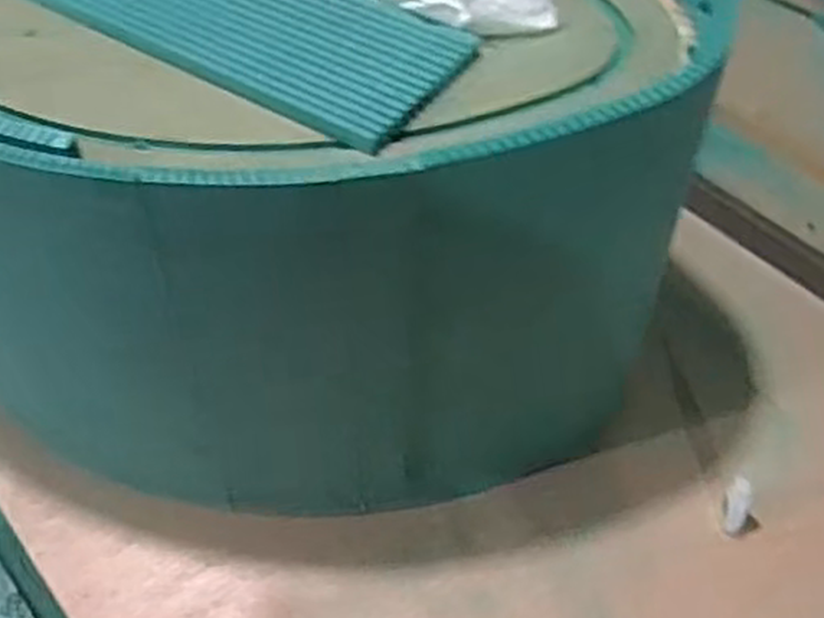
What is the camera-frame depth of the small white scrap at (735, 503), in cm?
81.3
